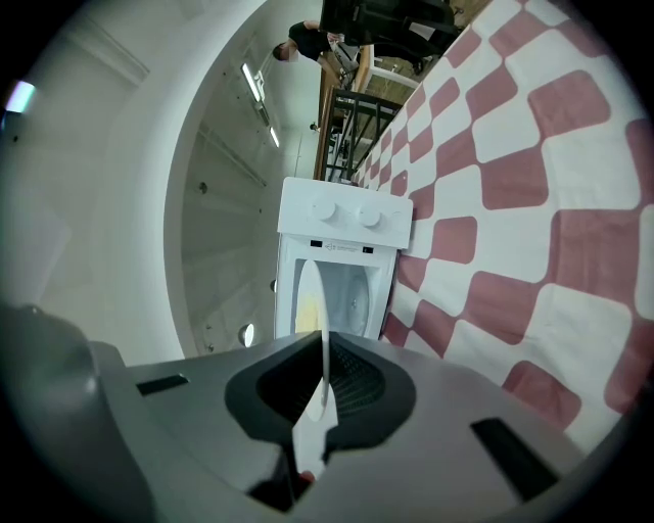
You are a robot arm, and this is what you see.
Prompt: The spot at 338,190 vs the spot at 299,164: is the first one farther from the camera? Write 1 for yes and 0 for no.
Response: 0

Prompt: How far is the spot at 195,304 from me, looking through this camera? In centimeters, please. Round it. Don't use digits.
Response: Two hundred fifty-six centimetres

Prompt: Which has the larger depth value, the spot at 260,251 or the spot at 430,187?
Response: The spot at 260,251

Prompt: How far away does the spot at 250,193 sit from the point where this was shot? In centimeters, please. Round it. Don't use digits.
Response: Four hundred twenty-one centimetres

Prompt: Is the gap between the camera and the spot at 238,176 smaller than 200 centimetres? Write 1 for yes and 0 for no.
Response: 0

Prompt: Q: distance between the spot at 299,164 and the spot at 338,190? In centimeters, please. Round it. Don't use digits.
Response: Five hundred fifty-six centimetres

